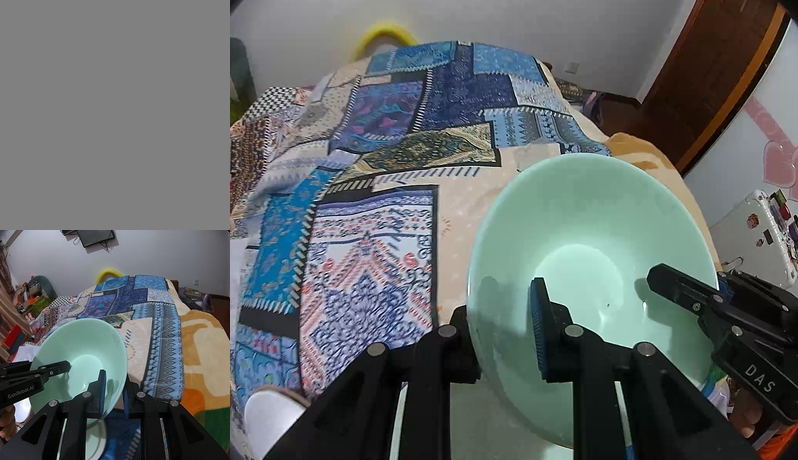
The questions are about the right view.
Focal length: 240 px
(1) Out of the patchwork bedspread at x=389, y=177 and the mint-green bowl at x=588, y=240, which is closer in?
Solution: Closer: the mint-green bowl
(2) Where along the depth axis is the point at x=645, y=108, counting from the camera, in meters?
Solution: Depth: 1.758 meters.
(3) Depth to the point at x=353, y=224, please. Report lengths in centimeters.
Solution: Around 23.0 centimeters.
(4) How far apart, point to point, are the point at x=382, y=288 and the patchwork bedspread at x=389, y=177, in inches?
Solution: Best guess: 5.4 inches.
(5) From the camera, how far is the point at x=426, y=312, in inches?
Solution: The camera is 7.6 inches from the point at x=426, y=312.
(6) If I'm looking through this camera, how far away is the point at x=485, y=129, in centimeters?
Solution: Roughly 39.9 centimeters.
